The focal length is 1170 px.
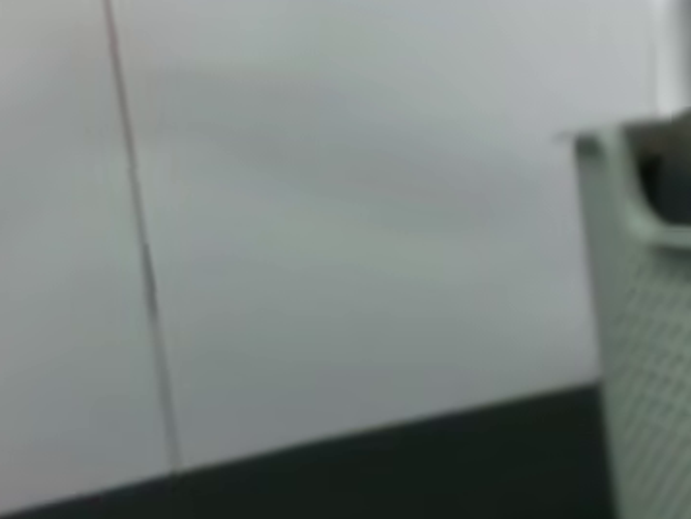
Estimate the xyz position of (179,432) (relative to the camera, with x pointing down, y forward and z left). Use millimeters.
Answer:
(115, 780, 111)

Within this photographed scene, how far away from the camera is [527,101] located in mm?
834

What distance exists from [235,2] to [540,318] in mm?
311

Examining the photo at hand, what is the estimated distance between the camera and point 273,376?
2.608 ft

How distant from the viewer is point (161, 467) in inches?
30.57

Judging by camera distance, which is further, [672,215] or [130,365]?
[130,365]

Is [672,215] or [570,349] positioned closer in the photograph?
[672,215]

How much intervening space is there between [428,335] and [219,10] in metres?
0.265

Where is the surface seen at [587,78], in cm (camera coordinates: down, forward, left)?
(-13.0, 84.6, -17.4)

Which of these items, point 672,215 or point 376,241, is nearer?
point 672,215

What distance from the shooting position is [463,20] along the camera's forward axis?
2.672 feet

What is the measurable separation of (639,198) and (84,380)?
446 mm

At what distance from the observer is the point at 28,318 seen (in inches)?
29.46

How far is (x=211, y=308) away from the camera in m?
0.781

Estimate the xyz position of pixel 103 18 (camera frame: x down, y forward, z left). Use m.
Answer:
(-0.153, 0.745, 0.153)

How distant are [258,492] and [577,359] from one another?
27.2 cm

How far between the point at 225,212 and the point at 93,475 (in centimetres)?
19.2

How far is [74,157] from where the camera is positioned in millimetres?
749

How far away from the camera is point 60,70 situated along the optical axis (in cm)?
74.1

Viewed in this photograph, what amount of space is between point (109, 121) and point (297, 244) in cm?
14.8

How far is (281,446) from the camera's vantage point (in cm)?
79.6
